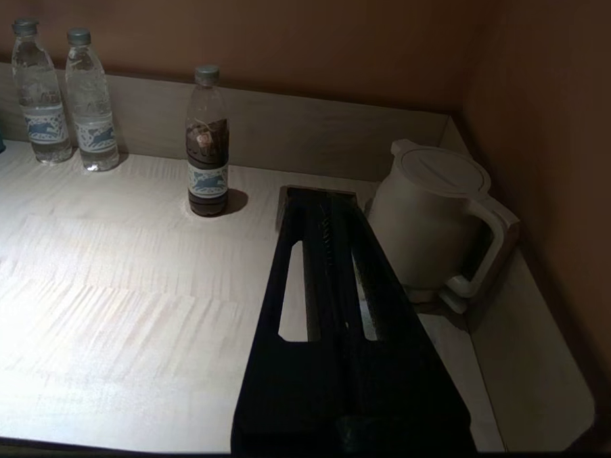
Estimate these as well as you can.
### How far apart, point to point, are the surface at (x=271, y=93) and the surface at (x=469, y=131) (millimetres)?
about 326 mm

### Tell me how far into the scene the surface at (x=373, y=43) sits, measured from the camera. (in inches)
about 27.0 in

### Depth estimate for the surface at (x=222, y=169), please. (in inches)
about 26.1 in

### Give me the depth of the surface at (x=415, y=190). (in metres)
about 0.505 m

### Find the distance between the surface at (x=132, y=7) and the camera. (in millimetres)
about 671 mm

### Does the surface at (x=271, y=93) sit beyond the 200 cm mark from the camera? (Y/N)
N

